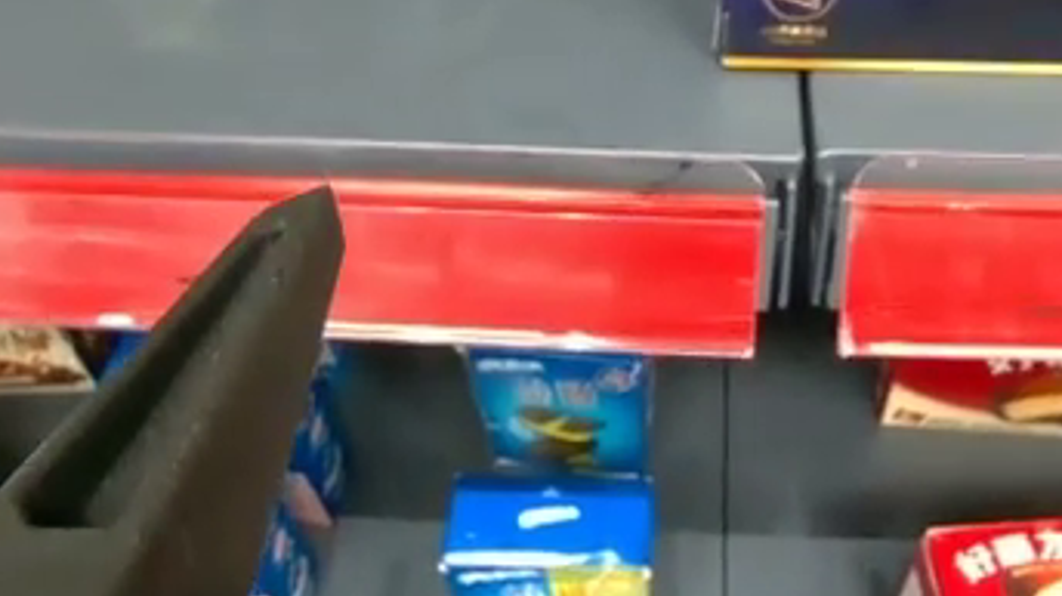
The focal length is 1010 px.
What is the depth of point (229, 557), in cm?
9.0
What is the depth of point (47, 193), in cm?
23.5
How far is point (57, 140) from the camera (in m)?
0.24
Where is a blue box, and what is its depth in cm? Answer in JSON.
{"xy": [547, 554], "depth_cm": 46.1}
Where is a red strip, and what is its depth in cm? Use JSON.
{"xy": [486, 260], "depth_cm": 23.7}
